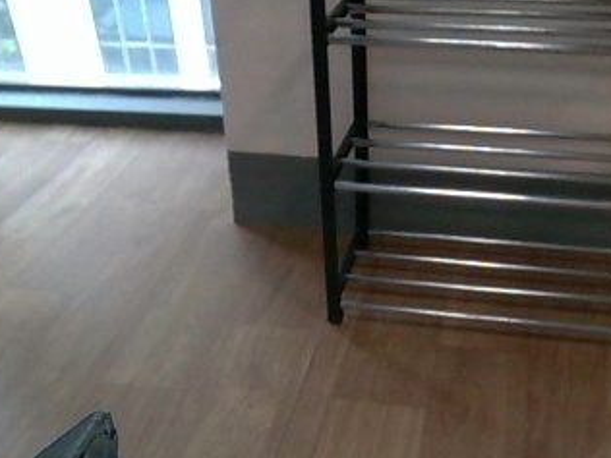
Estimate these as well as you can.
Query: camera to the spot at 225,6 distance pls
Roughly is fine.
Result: 106 centimeters
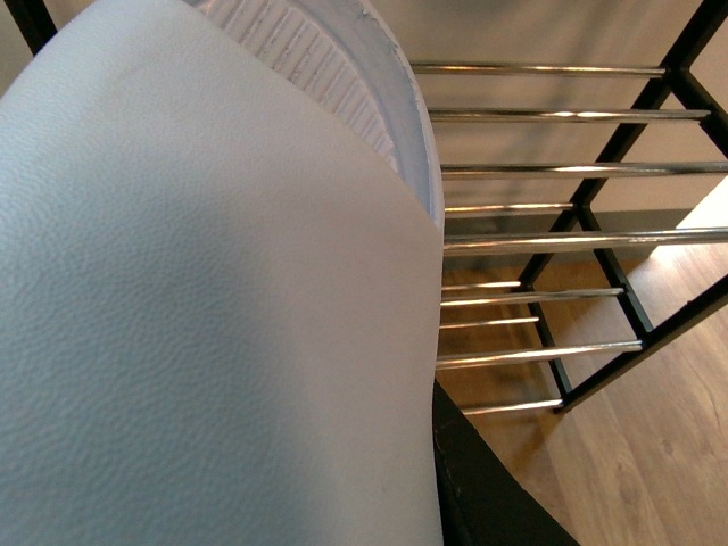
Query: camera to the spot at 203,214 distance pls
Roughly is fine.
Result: 7 centimeters
